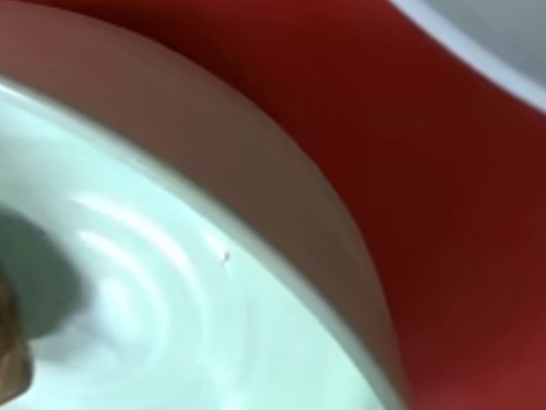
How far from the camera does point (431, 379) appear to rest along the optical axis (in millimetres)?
132

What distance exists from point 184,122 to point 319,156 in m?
0.033

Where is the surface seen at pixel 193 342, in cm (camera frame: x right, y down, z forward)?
(-1.1, 2.0, 12.2)

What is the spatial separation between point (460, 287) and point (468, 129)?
27 mm

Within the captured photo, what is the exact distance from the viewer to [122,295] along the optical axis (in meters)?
0.120

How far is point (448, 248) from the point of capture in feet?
0.394

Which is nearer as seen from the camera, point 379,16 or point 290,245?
point 290,245

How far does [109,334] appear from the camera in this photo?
123 mm

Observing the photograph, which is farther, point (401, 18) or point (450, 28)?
point (401, 18)

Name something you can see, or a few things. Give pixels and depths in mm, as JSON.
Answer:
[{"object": "pale green bowl", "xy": [92, 349], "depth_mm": 125}]

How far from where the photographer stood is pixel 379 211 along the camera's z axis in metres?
0.119

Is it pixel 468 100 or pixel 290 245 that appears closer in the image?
pixel 290 245

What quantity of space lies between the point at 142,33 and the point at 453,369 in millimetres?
71

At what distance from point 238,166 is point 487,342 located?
62 mm

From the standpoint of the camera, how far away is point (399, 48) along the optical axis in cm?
10.7

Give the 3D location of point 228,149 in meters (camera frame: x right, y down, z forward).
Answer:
(-0.004, -0.006, 0.088)

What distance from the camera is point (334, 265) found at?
87 millimetres

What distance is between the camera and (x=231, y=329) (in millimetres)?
119
